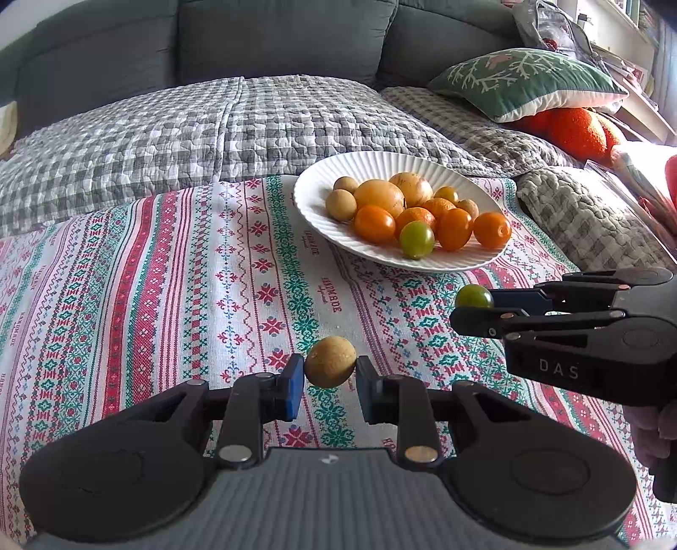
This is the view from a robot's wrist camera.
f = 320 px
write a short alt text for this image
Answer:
A black gripper holds a small round tan item over a patterned cloth, with a plate of produce behind it.
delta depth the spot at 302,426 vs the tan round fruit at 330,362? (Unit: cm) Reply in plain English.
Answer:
Approximately 3 cm.
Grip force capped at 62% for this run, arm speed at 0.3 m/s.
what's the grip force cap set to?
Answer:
62%
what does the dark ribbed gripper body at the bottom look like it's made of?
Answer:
Black plastic, by the look of it
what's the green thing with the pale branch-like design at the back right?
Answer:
It's a throw pillow.
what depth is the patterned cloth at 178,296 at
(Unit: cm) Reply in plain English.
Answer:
Approximately 23 cm.
